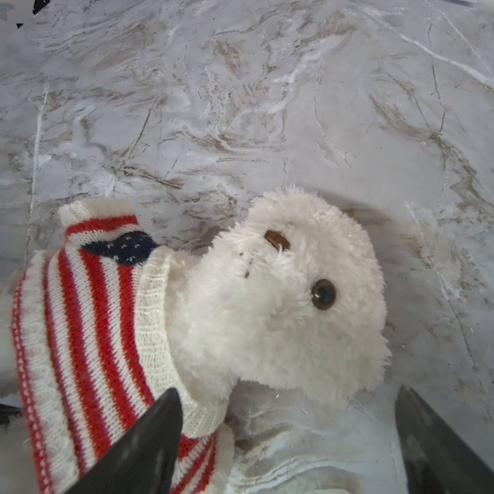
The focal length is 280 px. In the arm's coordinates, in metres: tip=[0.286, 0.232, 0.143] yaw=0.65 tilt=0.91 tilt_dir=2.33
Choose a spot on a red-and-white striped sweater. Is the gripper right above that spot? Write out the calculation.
Red-and-white striped sweater: pixel (96, 366)
Spot straight below the gripper: (299, 396)
Error right in the picture ≈ -0.108 m
Error up in the picture ≈ 0.015 m
Picture right, in the arm's axes = (cos(yaw), sin(yaw)) = (cos(0.65), sin(0.65)) = (0.796, 0.605)
Picture up, in the arm's axes = (-sin(yaw), cos(yaw)) = (-0.605, 0.796)
Move = error right * picture right + error up * picture up = -0.108 * (0.796, 0.605) + 0.015 * (-0.605, 0.796) = (-0.095, -0.053) m
Target = tip + move = (0.286, 0.232) + (-0.095, -0.053) = (0.191, 0.179) m
Length of the move = sqrt((-0.095)^2 + (-0.053)^2) = 0.109 m
Lined up (within 0.02 m)? 0.109 >= 0.02, so no
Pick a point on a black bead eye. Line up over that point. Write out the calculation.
Black bead eye: pixel (324, 290)
Spot straight below the gripper: (299, 396)
Error right in the picture ≈ 0.015 m
Error up in the picture ≈ 0.046 m
Picture right, in the arm's axes = (cos(yaw), sin(yaw)) = (cos(0.65), sin(0.65)) = (0.796, 0.605)
Picture up, in the arm's axes = (-sin(yaw), cos(yaw)) = (-0.605, 0.796)
Move = error right * picture right + error up * picture up = 0.015 * (0.796, 0.605) + 0.046 * (-0.605, 0.796) = (-0.016, 0.046) m
Target = tip + move = (0.286, 0.232) + (-0.016, 0.046) = (0.270, 0.278) m
Length of the move = sqrt((-0.016)^2 + 0.046^2) = 0.049 m
Lined up before moving (within 0.02 m)? 0.049 >= 0.02, so no
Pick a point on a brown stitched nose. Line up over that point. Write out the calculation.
Brown stitched nose: pixel (274, 237)
Spot straight below the gripper: (299, 396)
Error right in the picture ≈ -0.008 m
Error up in the picture ≈ 0.070 m
Picture right, in the arm's axes = (cos(yaw), sin(yaw)) = (cos(0.65), sin(0.65)) = (0.796, 0.605)
Picture up, in the arm's axes = (-sin(yaw), cos(yaw)) = (-0.605, 0.796)
Move = error right * picture right + error up * picture up = -0.008 * (0.796, 0.605) + 0.070 * (-0.605, 0.796) = (-0.049, 0.051) m
Target = tip + move = (0.286, 0.232) + (-0.049, 0.051) = (0.237, 0.283) m
Length of the move = sqrt((-0.049)^2 + 0.051^2) = 0.071 m
Lined up before moving (within 0.02 m)? 0.071 >= 0.02, so no
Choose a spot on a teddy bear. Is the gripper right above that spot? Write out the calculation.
Teddy bear: pixel (126, 318)
Spot straight below the gripper: (299, 396)
Error right in the picture ≈ -0.096 m
Error up in the picture ≈ 0.038 m
Picture right, in the arm's axes = (cos(yaw), sin(yaw)) = (cos(0.65), sin(0.65)) = (0.796, 0.605)
Picture up, in the arm's axes = (-sin(yaw), cos(yaw)) = (-0.605, 0.796)
Move = error right * picture right + error up * picture up = -0.096 * (0.796, 0.605) + 0.038 * (-0.605, 0.796) = (-0.099, -0.028) m
Target = tip + move = (0.286, 0.232) + (-0.099, -0.028) = (0.187, 0.204) m
Length of the move = sqrt((-0.099)^2 + (-0.028)^2) = 0.103 m
Lined up (within 0.02 m)? 0.103 >= 0.02, so no
